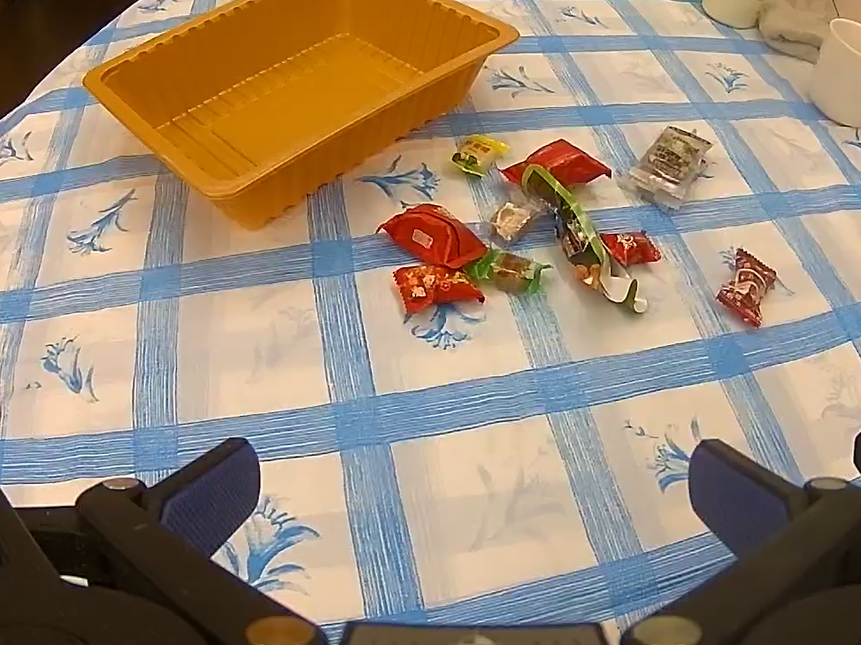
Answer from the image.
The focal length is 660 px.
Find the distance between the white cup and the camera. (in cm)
51.5 centimeters
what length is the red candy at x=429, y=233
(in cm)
5.1 centimeters
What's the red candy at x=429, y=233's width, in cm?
3.3 centimeters
